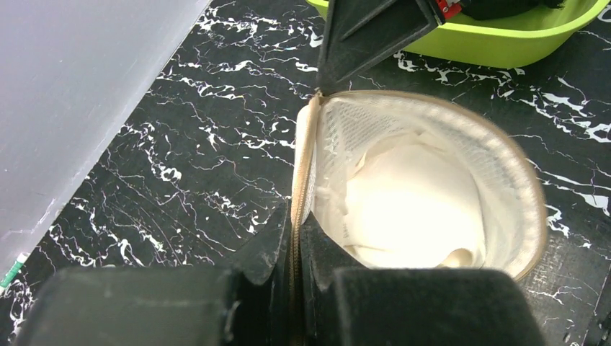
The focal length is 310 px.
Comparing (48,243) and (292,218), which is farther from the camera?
(48,243)

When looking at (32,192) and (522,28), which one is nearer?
(522,28)

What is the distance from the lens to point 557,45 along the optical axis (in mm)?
323

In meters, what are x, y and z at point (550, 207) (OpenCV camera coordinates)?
(0.249, 0.031, 0.305)

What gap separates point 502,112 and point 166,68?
56.4cm

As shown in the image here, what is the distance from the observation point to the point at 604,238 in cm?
28.3

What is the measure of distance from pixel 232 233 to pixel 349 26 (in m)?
0.309

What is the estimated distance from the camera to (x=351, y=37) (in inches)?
7.28

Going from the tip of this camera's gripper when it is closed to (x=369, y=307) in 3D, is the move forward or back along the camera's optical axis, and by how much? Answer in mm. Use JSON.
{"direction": "back", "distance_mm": 118}

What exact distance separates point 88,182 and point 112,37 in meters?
0.258

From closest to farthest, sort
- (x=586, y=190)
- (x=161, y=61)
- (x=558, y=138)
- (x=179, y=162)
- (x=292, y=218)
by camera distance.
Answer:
(x=292, y=218) < (x=586, y=190) < (x=558, y=138) < (x=179, y=162) < (x=161, y=61)

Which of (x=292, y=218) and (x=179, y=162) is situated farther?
(x=179, y=162)

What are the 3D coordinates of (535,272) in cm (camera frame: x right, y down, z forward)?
(22.2, 9.1, 29.0)

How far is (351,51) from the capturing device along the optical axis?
18.9 cm

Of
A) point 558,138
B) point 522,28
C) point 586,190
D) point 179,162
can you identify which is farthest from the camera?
point 179,162

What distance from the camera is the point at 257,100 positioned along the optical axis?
48.8cm

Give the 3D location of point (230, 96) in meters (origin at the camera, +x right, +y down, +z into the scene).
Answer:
(-0.113, -0.130, 0.511)

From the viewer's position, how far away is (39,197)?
1.765 feet

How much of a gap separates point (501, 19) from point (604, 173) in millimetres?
216

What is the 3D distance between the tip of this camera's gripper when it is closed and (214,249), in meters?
0.299

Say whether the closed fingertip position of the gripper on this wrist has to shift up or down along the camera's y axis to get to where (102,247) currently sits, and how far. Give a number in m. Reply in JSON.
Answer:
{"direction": "down", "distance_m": 0.094}

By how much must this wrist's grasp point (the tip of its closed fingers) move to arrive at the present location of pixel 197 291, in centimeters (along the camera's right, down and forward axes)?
(-0.9, -0.7, -11.7)

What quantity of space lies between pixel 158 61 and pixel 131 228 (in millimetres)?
330

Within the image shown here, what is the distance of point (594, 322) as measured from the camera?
0.265m

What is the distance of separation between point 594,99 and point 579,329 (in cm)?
23.3

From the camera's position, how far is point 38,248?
0.532m

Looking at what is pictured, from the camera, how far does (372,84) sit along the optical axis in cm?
42.9
